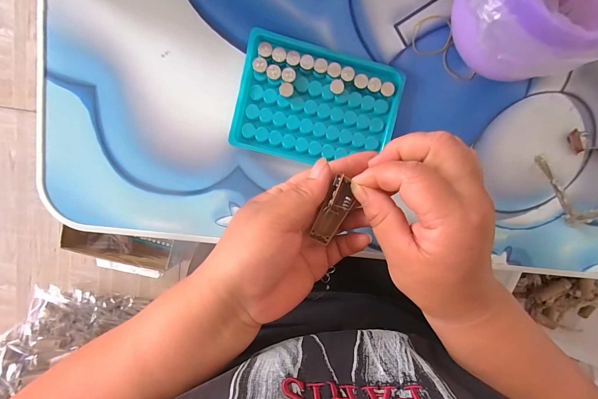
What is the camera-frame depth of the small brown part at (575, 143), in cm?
27.5
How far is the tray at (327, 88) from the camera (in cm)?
25.7
